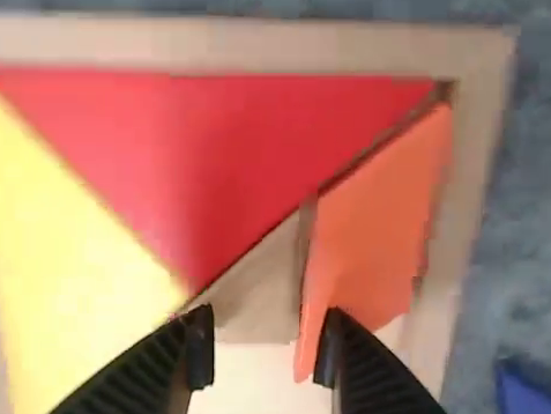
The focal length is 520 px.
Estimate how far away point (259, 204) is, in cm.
12.3
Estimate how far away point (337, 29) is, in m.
0.108
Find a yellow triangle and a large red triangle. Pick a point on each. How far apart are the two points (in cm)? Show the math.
Yellow triangle: pixel (80, 290), depth ~ 13.4 cm
Large red triangle: pixel (201, 161), depth ~ 12.0 cm
Gap in the image plane ~ 4.4 cm
Depth gap = 13.4 - 12.0 = 1.4 cm
Distance = sqrt(gap in the image plane**2 + depth gap**2) = sqrt(4.4**2 + 1.4**2) = 4.6 cm
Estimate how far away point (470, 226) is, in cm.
12.2
